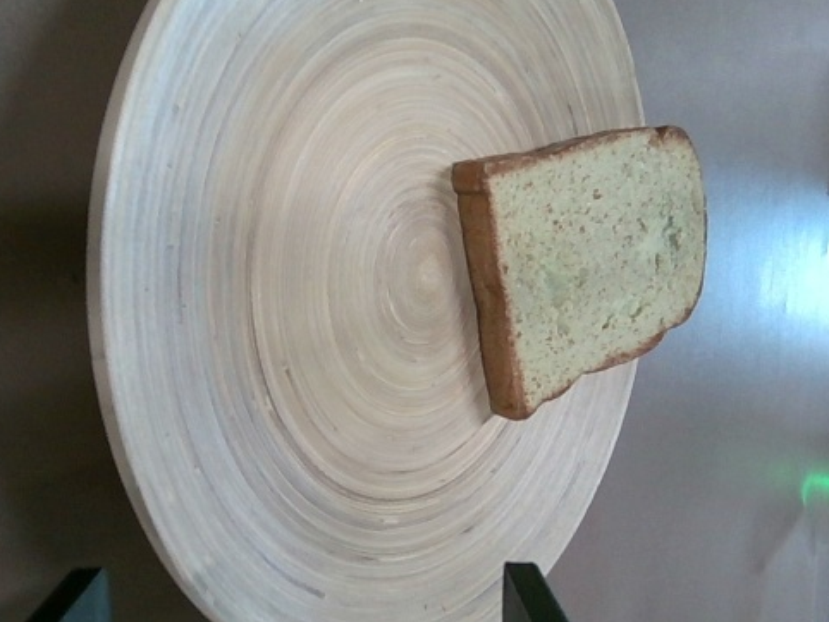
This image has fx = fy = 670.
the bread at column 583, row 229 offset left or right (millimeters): right: 114
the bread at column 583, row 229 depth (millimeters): 297
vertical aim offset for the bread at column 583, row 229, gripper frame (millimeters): up: 94
